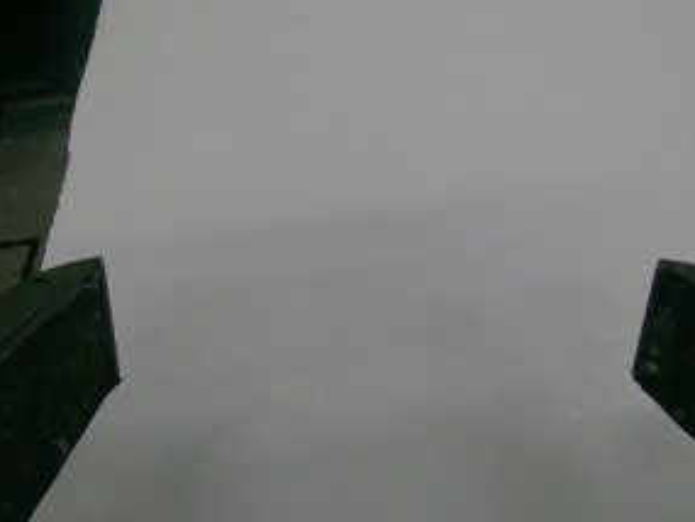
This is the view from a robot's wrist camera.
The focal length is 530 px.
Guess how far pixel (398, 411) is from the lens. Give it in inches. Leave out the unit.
4.9
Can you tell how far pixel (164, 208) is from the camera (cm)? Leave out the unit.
16.6
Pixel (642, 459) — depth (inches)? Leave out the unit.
4.6
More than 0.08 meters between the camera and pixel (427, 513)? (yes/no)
Yes
